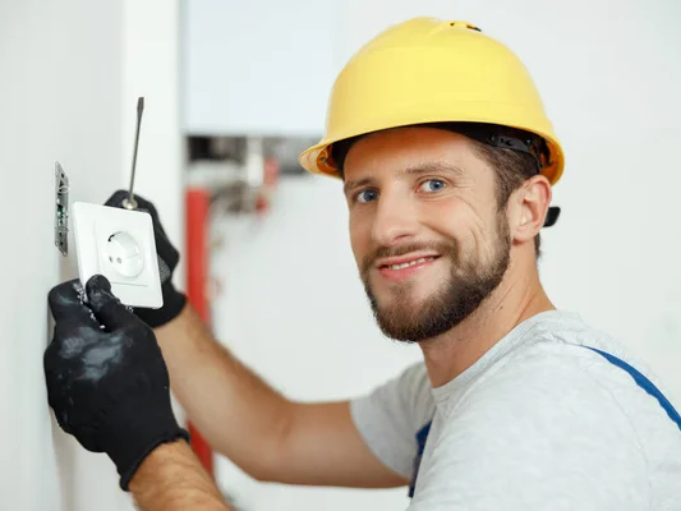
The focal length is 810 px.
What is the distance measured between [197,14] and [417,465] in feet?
4.61

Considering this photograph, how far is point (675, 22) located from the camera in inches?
96.0

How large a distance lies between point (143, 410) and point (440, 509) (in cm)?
36

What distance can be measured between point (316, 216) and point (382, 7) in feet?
2.21

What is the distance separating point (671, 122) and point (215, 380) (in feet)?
5.50

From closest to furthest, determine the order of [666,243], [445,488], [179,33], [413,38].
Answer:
1. [445,488]
2. [413,38]
3. [179,33]
4. [666,243]

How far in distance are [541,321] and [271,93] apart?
4.30 ft

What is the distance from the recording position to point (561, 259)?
2449 millimetres

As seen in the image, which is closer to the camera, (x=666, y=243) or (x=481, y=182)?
(x=481, y=182)

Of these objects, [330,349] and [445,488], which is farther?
[330,349]

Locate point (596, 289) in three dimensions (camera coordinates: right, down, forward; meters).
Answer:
(0.77, 0.10, 2.43)

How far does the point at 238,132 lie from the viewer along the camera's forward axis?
223cm

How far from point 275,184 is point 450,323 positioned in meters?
1.28

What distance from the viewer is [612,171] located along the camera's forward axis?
244 centimetres

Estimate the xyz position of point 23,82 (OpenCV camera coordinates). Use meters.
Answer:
(-0.28, -0.15, 0.72)

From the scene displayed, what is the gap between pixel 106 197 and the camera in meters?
1.24

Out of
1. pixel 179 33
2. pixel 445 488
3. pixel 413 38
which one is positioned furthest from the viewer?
pixel 179 33

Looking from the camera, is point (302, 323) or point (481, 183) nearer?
point (481, 183)

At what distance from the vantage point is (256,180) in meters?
2.32

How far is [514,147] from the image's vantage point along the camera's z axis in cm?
124

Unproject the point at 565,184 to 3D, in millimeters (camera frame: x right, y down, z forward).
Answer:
(684, -216, 2449)

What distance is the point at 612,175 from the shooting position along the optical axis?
8.01ft

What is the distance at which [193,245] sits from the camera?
85.6 inches
